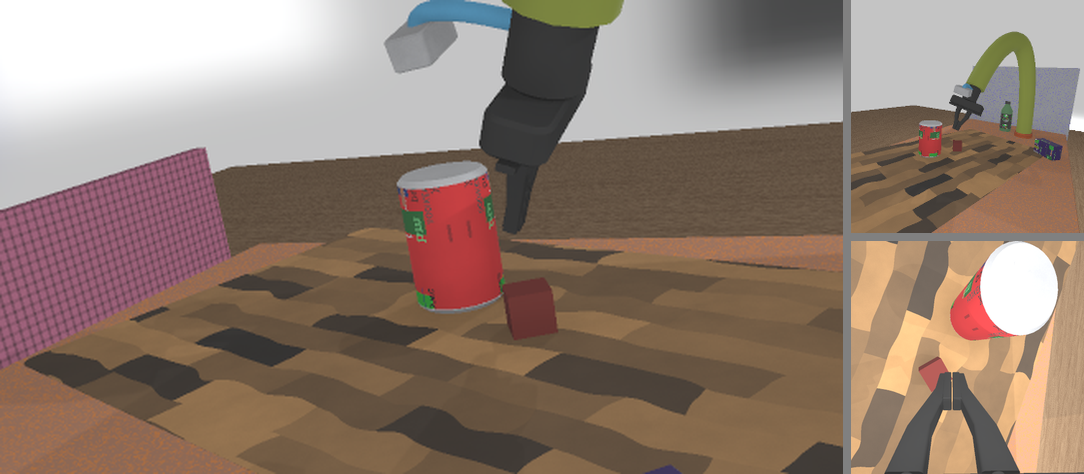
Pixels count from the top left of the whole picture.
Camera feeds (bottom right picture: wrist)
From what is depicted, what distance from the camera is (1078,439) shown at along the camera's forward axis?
4.884ft

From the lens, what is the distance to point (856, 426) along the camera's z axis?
0.553 feet

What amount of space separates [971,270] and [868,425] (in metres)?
0.27

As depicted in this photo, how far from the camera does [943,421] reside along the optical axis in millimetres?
213

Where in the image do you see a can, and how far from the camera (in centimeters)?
[1007, 295], 11.0 centimeters

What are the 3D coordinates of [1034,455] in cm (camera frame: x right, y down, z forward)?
(13.0, 19.6, 28.7)

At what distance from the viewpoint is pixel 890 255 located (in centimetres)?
17.0

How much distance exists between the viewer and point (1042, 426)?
4.291ft

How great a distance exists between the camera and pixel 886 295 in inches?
6.73

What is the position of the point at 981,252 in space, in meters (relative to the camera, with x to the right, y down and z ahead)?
(0.019, -0.161, 0.215)

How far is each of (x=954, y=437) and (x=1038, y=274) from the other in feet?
0.78

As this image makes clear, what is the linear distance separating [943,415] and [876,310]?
0.591ft

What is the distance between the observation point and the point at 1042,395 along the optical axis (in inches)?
11.09

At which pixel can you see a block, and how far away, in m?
(932, 372), 0.169 m

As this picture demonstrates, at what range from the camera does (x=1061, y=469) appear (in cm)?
144.1
